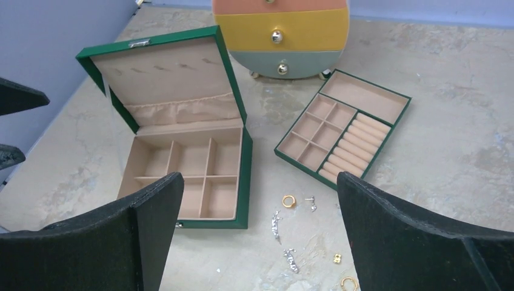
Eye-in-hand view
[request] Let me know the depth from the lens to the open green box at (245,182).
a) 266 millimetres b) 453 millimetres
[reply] b) 453 millimetres
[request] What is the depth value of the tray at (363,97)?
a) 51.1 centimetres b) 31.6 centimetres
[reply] a) 51.1 centimetres
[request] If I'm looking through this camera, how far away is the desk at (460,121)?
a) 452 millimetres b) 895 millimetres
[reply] a) 452 millimetres
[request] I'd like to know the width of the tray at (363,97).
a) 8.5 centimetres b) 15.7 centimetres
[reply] b) 15.7 centimetres
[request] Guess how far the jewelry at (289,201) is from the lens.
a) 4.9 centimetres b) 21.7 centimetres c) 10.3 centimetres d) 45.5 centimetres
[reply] d) 45.5 centimetres
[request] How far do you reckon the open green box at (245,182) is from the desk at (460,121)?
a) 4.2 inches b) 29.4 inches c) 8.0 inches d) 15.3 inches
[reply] d) 15.3 inches
